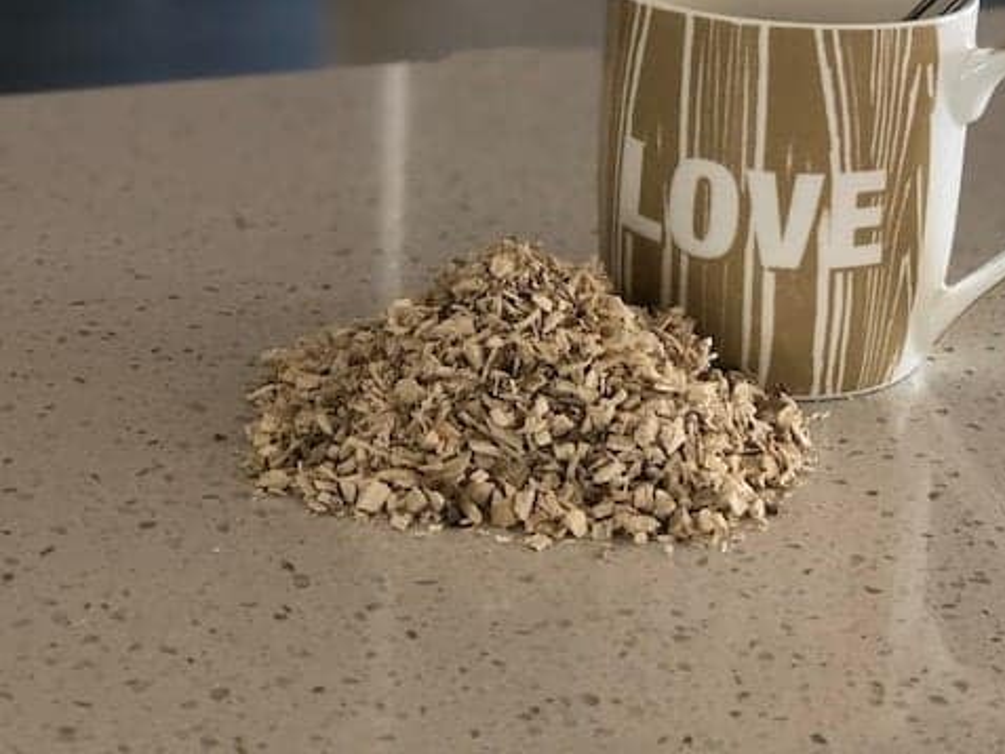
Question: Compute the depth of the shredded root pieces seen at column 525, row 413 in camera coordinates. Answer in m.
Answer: About 0.671 meters.

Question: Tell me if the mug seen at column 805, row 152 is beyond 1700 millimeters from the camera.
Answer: No.

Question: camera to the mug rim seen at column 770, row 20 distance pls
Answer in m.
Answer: About 0.769 meters.

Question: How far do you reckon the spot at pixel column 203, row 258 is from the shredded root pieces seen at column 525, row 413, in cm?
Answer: About 17.2 centimeters.

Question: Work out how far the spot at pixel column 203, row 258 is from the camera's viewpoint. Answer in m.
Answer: About 0.812 meters.

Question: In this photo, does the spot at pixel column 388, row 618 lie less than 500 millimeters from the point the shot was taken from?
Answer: No.

